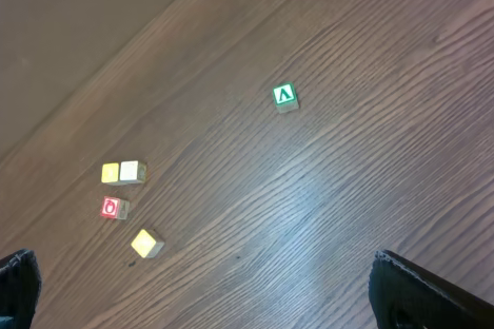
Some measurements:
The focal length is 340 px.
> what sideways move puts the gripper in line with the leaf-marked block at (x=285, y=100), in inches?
4.4 in to the right
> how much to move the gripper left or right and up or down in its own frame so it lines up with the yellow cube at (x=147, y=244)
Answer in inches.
3.2 in to the left, 10.4 in down
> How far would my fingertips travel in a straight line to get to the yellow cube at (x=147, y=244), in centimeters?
~41.7 cm
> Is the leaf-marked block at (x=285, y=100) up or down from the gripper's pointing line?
down
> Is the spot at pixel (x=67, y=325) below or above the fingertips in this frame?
below
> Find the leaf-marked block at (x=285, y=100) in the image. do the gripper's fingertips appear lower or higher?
lower
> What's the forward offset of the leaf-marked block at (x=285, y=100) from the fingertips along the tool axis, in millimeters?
~380 mm
